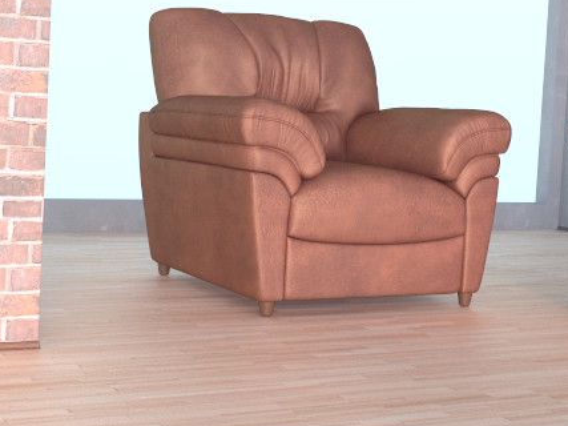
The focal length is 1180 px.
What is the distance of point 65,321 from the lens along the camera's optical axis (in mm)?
3203

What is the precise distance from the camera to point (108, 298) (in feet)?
11.7

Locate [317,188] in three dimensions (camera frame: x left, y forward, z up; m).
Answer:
(-0.10, 3.39, 0.07)

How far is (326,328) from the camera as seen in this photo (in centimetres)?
327

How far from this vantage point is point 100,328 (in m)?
3.13

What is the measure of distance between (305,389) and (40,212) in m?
0.77

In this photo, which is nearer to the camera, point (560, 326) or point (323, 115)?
point (560, 326)

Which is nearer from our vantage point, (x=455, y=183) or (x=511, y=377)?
(x=511, y=377)

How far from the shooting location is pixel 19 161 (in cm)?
279

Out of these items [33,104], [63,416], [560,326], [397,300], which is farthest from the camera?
[397,300]

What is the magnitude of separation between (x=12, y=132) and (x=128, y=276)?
132cm

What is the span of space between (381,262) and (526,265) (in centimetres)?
146

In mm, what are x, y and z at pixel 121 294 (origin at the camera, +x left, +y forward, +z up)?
(494, 3657, -250)

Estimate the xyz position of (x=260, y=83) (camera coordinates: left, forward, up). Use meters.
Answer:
(0.08, 3.98, 0.44)

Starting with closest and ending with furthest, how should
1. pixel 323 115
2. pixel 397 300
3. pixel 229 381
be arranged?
1. pixel 229 381
2. pixel 397 300
3. pixel 323 115

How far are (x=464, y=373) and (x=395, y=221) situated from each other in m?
0.81

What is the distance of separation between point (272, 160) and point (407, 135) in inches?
25.5

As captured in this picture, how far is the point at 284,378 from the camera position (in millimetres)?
2656

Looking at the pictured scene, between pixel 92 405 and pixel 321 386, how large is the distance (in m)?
0.51

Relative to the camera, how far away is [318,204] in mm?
3381

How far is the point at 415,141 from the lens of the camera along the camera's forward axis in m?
3.73

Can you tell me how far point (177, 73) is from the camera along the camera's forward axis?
12.8 feet

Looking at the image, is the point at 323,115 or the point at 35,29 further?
the point at 323,115
